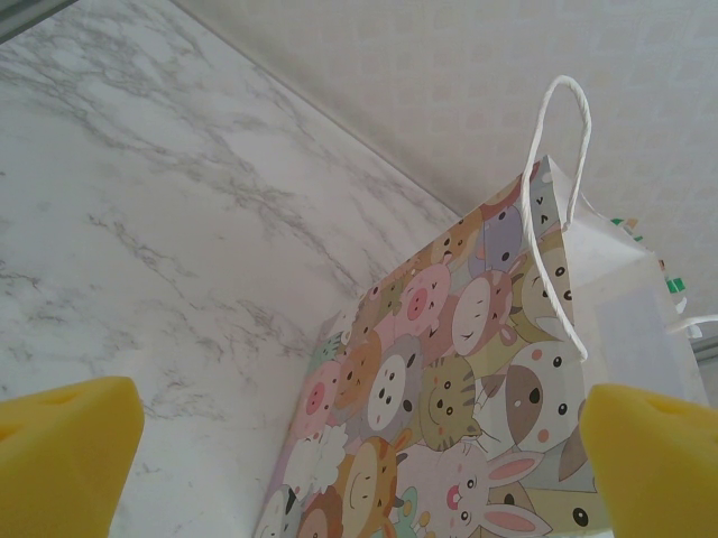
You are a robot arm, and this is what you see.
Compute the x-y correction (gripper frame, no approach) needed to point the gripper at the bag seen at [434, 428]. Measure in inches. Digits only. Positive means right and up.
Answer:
[+1.5, -4.3]
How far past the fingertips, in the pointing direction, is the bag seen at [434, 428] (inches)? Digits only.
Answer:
3.4
